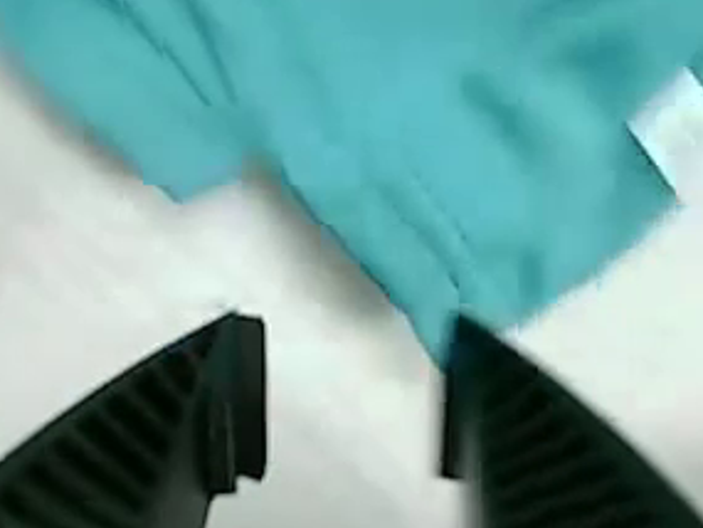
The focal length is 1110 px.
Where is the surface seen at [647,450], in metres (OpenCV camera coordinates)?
(0.065, 0.040, 0.249)

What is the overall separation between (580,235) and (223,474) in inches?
4.62

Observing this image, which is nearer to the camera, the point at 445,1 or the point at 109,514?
the point at 109,514

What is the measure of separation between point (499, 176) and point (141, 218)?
70 mm

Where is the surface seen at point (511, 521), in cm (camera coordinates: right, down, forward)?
(1.4, 2.2, 9.8)

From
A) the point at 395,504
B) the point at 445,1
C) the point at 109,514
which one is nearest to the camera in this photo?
the point at 109,514

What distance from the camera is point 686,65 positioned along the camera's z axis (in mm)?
207

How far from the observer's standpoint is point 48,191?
8.40 inches

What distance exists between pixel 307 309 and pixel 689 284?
78 mm

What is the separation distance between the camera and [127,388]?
115 millimetres

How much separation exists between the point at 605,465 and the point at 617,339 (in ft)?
0.442

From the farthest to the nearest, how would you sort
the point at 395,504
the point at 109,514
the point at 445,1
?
the point at 395,504 > the point at 445,1 > the point at 109,514

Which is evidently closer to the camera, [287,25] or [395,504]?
[287,25]

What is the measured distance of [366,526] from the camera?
257 mm

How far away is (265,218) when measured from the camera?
21.9cm

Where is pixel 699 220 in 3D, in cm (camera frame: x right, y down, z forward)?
(6.9, -0.9, 22.3)

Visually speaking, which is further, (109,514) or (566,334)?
(566,334)

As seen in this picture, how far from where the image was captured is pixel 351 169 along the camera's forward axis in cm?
21.4

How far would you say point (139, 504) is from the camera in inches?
3.91

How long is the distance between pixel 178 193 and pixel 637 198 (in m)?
0.089

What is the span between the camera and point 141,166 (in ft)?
0.697

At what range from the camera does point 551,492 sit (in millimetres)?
102
